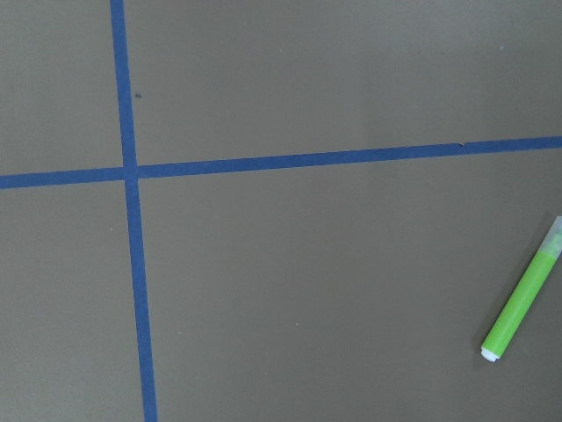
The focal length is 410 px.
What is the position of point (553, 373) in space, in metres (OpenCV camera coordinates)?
(0.233, 0.137, 0.347)

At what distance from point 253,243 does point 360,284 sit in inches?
3.69

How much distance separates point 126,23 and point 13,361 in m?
0.275

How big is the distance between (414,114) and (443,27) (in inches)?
3.07

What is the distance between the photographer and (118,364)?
1.038ft

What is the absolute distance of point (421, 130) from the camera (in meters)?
0.338

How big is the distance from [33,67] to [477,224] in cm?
37.6

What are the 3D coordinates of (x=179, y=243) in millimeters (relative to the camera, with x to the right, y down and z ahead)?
(-80, 24, 321)

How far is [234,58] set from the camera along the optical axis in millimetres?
325

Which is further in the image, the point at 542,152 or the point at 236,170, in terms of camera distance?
the point at 542,152

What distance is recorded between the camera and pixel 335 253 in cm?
33.1

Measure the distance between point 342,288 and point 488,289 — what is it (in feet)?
0.409

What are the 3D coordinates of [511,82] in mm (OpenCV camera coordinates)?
(196, -111, 345)

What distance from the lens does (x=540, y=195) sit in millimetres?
347

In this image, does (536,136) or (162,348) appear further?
(536,136)

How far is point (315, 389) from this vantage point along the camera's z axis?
32.9 cm

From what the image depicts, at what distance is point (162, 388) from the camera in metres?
0.319

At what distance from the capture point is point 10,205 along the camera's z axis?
1.017 ft

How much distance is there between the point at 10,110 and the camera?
1.018 ft

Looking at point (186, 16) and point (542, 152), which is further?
point (542, 152)

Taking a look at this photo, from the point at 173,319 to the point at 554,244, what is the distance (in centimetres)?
31.6
